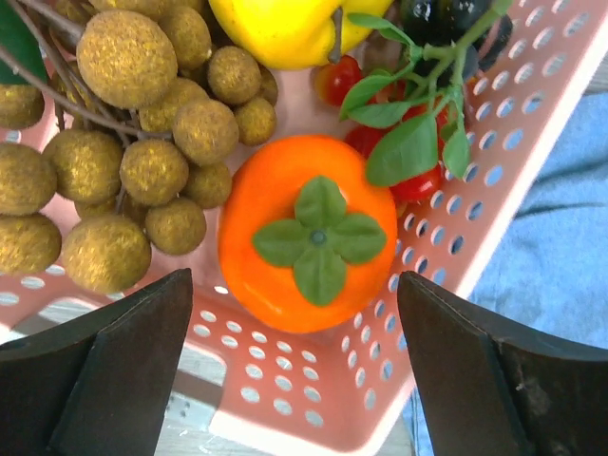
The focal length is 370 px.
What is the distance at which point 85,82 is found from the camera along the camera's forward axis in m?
0.112

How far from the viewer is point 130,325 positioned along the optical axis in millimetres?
96

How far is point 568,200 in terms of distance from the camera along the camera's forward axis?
208mm

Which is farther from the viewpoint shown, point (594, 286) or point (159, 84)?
point (594, 286)

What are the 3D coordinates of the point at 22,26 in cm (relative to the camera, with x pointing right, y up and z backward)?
(-8.4, 6.2, -11.2)

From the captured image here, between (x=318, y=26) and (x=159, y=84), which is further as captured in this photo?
(x=318, y=26)

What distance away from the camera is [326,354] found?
0.199 meters

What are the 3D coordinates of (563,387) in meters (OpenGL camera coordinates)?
(0.040, -0.024, -0.056)

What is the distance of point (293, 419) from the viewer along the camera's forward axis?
0.502ft

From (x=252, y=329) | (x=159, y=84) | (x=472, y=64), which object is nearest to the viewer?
(x=159, y=84)

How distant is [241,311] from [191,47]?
0.434 ft

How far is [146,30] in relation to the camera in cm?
11.0

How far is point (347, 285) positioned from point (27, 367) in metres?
0.117

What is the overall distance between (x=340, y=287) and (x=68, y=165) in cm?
10.7

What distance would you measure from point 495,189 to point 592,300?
127 millimetres

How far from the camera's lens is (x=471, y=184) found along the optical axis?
15.2 cm

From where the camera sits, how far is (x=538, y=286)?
0.209m
